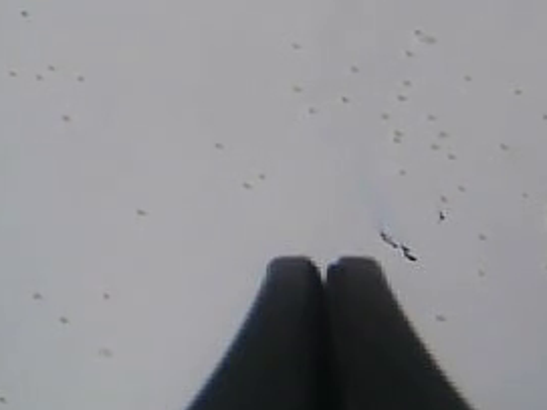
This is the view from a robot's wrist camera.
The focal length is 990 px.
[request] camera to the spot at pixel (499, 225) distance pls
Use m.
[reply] 0.310 m.
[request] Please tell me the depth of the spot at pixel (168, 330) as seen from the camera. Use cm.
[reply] 31.8 cm.
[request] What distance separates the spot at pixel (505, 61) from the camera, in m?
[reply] 0.322 m.
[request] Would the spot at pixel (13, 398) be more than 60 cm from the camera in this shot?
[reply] No.
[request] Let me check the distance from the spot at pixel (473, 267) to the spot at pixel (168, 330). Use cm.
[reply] 9.6 cm.
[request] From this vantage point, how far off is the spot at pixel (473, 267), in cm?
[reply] 30.9 cm.
